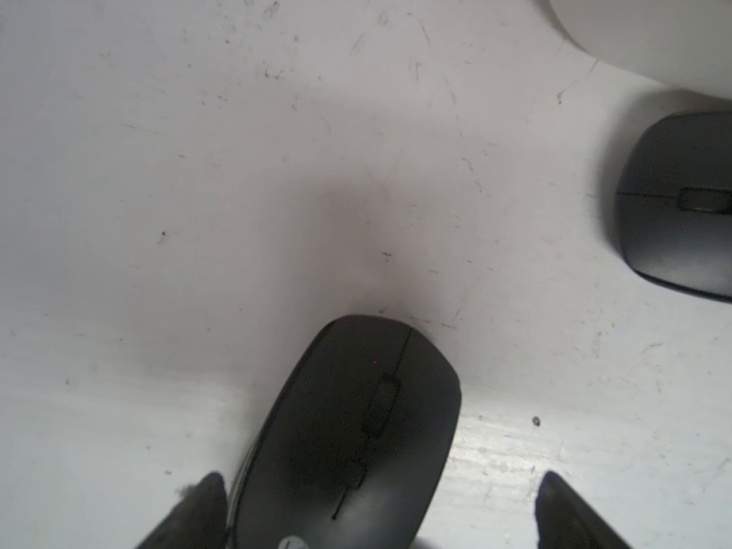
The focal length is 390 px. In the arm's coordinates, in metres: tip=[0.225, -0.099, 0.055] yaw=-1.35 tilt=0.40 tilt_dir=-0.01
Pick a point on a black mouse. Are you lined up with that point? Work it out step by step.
Black mouse: at (343, 471)
Spot straight below the gripper: (372, 447)
Offset right in the picture ≈ -0.008 m
Offset up in the picture ≈ -0.005 m
Picture right, in the arm's axes = (cos(yaw), sin(yaw)) = (cos(-1.35), sin(-1.35)) = (0.219, -0.976)
Picture up, in the arm's axes = (-sin(yaw), cos(yaw)) = (0.976, 0.219)
Move = offset right * picture right + offset up * picture up = -0.008 * (0.219, -0.976) + (-0.005) * (0.976, 0.219) = (-0.007, 0.007) m
Goal = tip + move = (0.225, -0.099) + (-0.007, 0.007) = (0.218, -0.092) m
Distance to move = sqrt((-0.007)^2 + 0.007^2) = 0.010 m
Lined up (within 0.02 m)? 0.010 < 0.02, so yes
